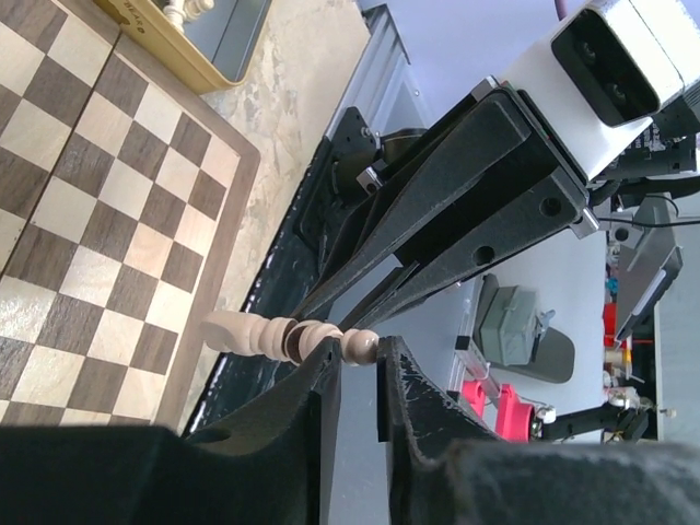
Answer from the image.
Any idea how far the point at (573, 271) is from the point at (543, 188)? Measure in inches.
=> It comes to 112.3in.
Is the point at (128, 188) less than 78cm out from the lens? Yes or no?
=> Yes.
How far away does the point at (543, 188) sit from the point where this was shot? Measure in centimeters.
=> 17.7cm or so.
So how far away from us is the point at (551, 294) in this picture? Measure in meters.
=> The camera is 2.672m from the point at (551, 294).
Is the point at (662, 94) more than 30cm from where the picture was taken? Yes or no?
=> No.
